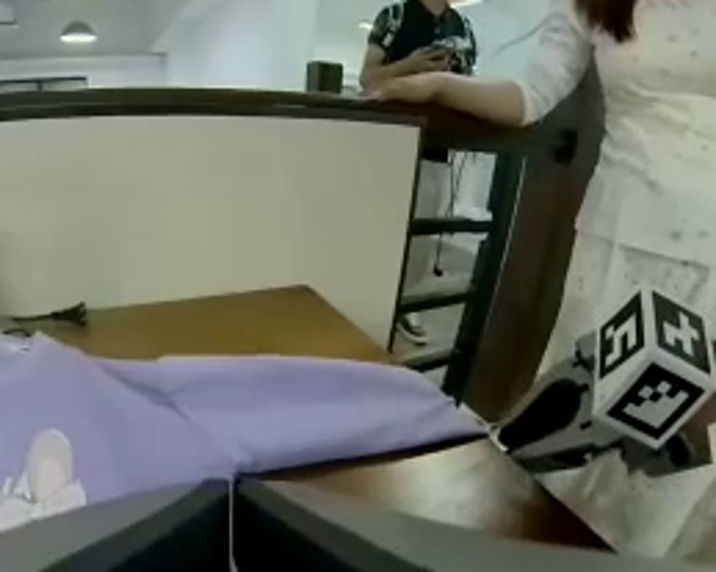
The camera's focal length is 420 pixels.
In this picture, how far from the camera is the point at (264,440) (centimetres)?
30.5
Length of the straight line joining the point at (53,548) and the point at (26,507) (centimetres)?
23.9
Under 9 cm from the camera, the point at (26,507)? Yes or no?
No.
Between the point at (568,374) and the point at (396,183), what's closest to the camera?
point at (568,374)
